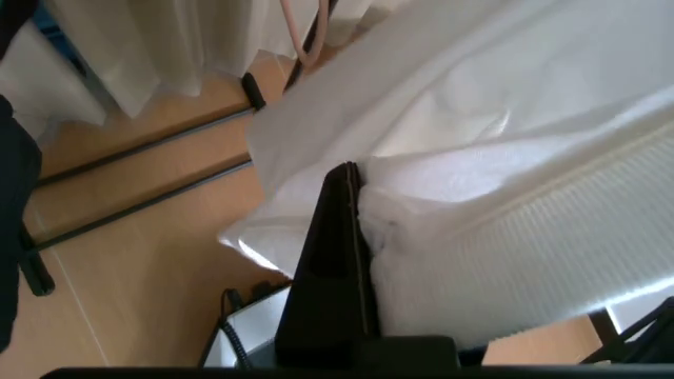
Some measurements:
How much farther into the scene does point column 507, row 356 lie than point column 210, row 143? 18.2 centimetres.
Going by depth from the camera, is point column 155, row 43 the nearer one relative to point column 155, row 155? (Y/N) Y.
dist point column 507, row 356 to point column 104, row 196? 150.0 centimetres.
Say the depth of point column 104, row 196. 100.2 centimetres.
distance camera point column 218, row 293 106.0 centimetres.
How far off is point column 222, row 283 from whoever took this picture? 106.8 centimetres.
